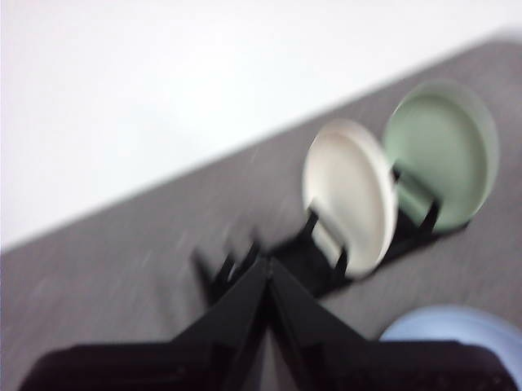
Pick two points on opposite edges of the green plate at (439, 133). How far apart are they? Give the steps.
Actual size ≈ 18.5 cm
Edges: (411, 92), (482, 202)
Apparent size = √((482 - 411)² + (202 - 92)²) = 131 px
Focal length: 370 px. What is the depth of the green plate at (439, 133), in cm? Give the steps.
Distance = focal length · actual size / apparent size = 370 · 18.5 / 131 = 52.3 cm
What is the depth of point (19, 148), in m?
0.670
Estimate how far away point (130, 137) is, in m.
0.739
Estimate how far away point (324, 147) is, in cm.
54.6
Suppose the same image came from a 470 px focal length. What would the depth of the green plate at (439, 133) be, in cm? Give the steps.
Distance = focal length · actual size / apparent size = 470 · 18.5 / 131 = 66.4 cm
